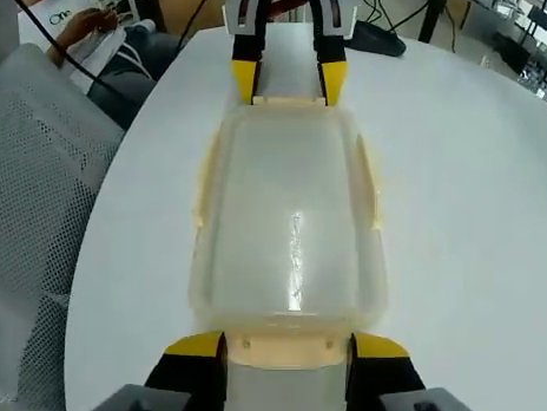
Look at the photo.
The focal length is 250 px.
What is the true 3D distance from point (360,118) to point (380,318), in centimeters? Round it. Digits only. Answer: 17
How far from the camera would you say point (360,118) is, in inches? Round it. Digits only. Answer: 8
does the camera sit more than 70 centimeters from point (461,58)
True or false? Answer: False
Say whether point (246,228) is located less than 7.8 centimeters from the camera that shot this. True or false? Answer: False
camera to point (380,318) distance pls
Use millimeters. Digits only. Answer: 129
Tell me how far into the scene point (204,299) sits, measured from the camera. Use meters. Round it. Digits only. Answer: 0.14
